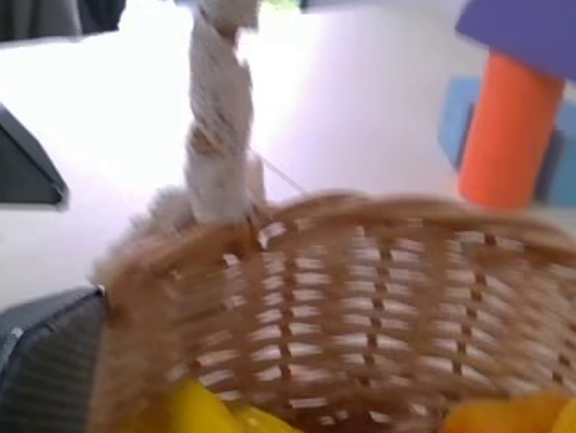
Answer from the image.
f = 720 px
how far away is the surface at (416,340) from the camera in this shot Roughly 26.1 cm.
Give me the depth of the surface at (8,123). Roughly 18.6 cm.
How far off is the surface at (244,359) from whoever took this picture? Depth: 24.0 cm.
